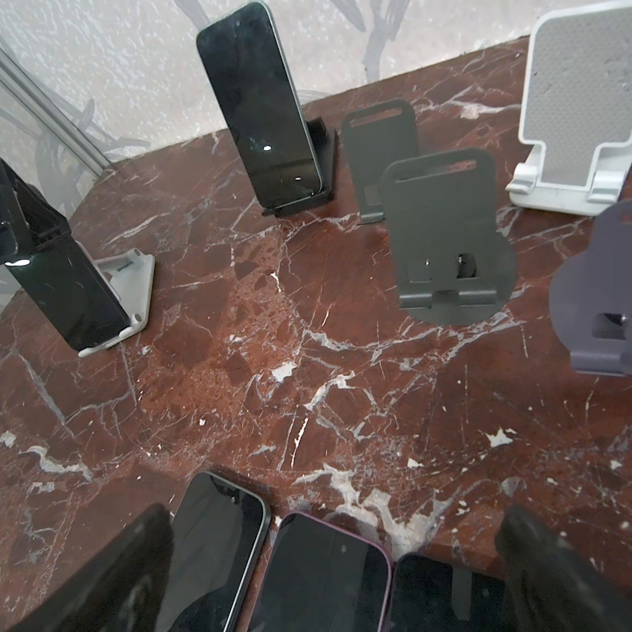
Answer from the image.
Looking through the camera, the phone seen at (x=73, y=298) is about 35.0 centimeters away.
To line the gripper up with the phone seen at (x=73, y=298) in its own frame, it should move 24.9 centimeters to the left and 5.4 centimeters down.
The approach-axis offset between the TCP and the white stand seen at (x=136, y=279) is 33.3 centimeters.
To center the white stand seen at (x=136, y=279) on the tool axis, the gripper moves 22.2 centimeters to the left and 6.3 centimeters down.
